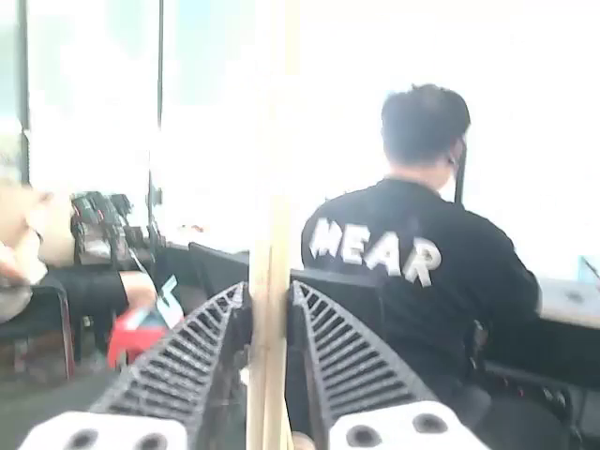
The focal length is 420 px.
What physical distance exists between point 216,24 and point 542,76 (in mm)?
1580

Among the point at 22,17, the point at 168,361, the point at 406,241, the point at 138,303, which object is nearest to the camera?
the point at 168,361

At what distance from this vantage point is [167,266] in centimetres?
164.1

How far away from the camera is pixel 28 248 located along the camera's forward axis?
1401mm

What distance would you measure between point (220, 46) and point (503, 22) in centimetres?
136.2

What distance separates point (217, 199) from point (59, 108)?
92.3 centimetres

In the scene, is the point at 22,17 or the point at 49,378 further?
the point at 22,17

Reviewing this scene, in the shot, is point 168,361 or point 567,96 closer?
point 168,361

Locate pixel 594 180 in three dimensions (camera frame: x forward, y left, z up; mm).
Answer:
(1474, -1039, 134)

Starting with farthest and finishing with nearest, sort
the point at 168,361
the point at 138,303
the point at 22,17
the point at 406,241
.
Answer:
the point at 22,17
the point at 138,303
the point at 406,241
the point at 168,361

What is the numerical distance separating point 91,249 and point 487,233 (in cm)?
140.9

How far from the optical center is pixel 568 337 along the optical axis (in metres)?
1.050

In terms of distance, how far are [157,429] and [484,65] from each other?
1797 mm

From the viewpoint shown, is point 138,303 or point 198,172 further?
point 198,172

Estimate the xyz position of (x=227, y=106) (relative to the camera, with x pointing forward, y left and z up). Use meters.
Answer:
(2.251, 0.354, 0.596)

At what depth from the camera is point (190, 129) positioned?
2.340 metres

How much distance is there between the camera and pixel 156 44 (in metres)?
2.426

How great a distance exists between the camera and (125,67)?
7.844 feet

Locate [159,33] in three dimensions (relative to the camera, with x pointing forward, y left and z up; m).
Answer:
(2.367, 0.744, 1.029)

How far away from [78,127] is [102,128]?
0.118 metres

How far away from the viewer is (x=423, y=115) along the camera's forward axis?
0.772 meters

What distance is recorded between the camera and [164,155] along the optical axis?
7.888 ft

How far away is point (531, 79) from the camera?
5.030 feet
